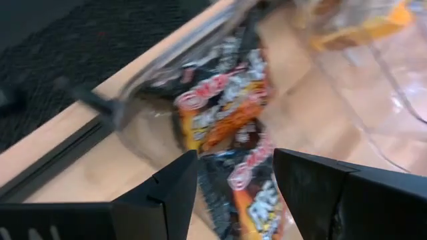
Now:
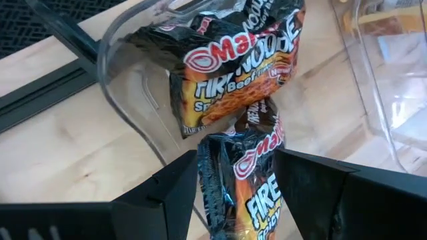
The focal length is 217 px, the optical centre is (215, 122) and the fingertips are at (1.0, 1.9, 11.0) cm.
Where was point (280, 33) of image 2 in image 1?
[248, 68]
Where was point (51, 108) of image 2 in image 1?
[80, 158]
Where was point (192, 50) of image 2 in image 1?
[181, 95]
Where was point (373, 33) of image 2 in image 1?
[337, 48]
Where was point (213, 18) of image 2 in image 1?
[195, 67]
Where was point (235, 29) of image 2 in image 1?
[211, 73]
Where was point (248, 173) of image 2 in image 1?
[244, 184]
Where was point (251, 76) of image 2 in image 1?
[234, 104]
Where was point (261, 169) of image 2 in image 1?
[255, 179]
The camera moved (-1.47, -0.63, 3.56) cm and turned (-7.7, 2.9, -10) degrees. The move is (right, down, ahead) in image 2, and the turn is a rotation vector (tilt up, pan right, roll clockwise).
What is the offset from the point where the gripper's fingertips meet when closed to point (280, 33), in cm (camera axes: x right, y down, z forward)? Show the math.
Same point in image 1: (248, 68)
Lens distortion: small
With the camera's turn undone = (248, 68) rotated by (7.7, -2.9, 10) degrees = (250, 42)
Disparity in x = 250 − 280 = -30 px
Pixels from centre = 250 − 215 = 35 px
Depth = (focal length × move right − pixels from centre × move ahead) / disparity = (217 × (-1.47) − 35 × 3.56) / (-30) = (-318.99 − 124.6) / (-30) = -443.59 / (-30) = 14.8 cm
Right of the camera = (x − centre x) × depth / focal length = (280 − 215) × 14.8 / 217 = 4.4 cm
Down from the camera = (y − centre y) × depth / focal length = (33 − 122) × 14.8 / 217 = -6.1 cm
From the fingertips = (right, down, depth) − fingertips = (4.4, -6.1, 14.8) − (1.0, 1.9, 11.0) = (3.4, -8.0, 3.8) cm
Would the fingertips close on that exact spot? no
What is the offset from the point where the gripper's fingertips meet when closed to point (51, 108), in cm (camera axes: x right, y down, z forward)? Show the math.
Same point in image 1: (80, 158)
Lens distortion: small, but the point shifts too little to triangulate reliably
Depth ≈ 18.2 cm
Right of the camera ≈ -14.0 cm
Down from the camera ≈ -1.2 cm
From the fingertips = (right, down, depth) − fingertips = (-14.0, -1.2, 18.2) − (1.0, 1.9, 11.0) = (-15.0, -3.1, 7.2) cm
Would the fingertips close on that exact spot? no
